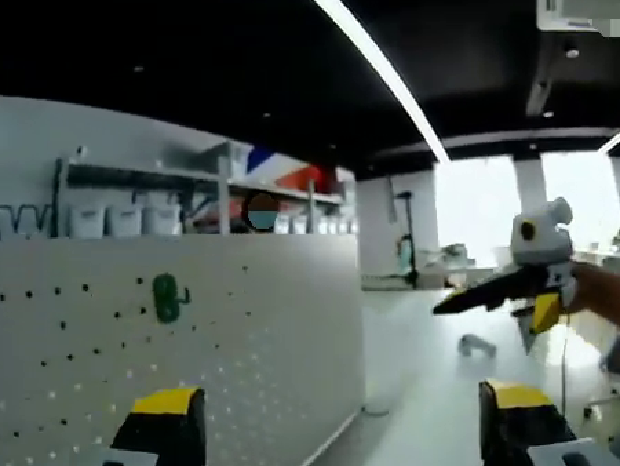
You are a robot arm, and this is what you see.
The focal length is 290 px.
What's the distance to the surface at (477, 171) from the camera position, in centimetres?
478.1 centimetres.

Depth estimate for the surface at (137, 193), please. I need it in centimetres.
About 246.1 centimetres.

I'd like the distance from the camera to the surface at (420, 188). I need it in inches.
Around 211.1 inches.

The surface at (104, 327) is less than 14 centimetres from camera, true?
no

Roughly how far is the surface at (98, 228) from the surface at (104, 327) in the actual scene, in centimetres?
Just about 195.6 centimetres.

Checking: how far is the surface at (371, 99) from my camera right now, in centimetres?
338.4 centimetres or so.

